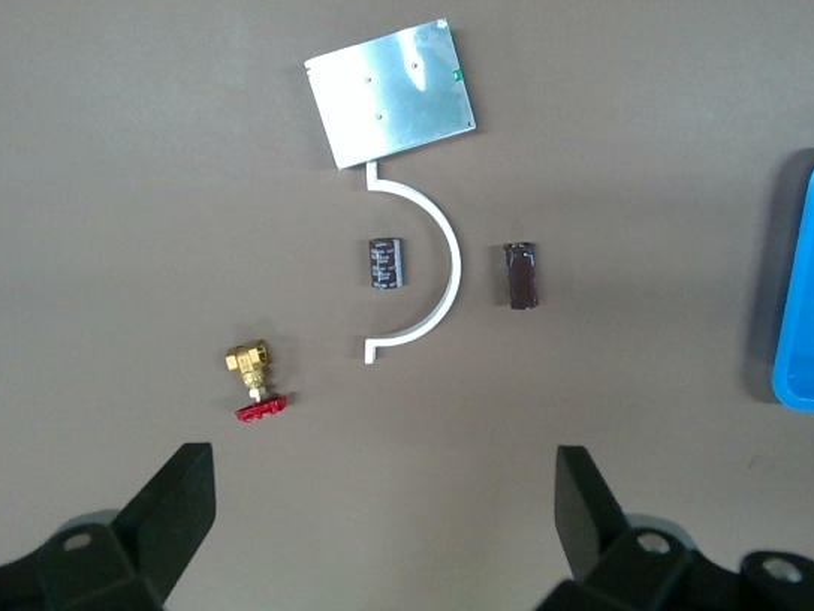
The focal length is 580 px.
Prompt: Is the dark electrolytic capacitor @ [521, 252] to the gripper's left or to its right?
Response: Right!

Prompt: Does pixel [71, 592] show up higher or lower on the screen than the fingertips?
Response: Pixel [71, 592] is lower in the photo.

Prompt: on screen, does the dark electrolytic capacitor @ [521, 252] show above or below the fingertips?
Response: The dark electrolytic capacitor @ [521, 252] appears above the fingertips in the picture.

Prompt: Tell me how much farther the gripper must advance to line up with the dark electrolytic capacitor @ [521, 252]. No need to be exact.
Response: It's 16 in.

